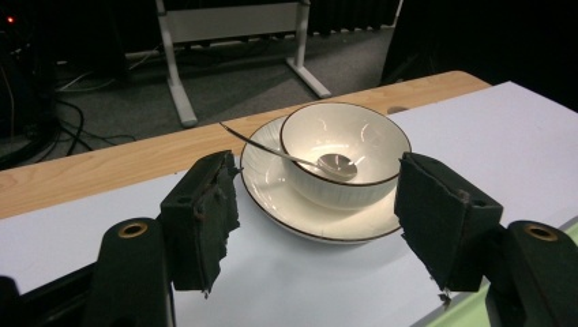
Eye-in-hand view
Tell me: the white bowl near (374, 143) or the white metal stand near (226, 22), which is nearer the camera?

white bowl

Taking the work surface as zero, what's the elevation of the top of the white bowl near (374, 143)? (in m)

0.072

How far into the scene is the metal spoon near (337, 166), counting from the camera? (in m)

0.295

